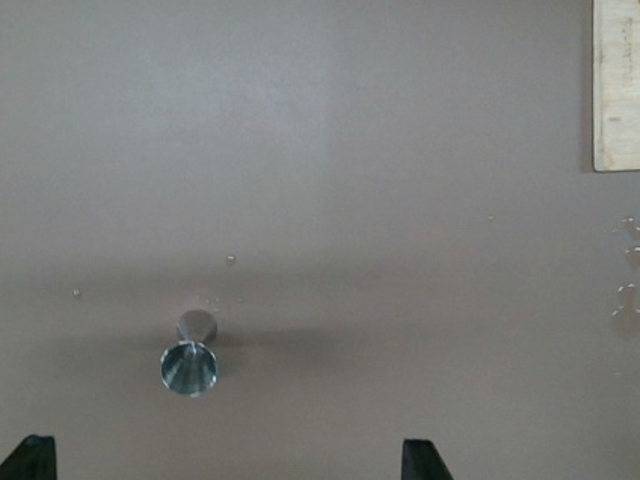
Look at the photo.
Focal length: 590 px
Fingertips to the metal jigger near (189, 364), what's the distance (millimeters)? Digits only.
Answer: 338
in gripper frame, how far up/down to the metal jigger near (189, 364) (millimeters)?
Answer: 83 down
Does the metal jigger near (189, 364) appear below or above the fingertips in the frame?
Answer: above
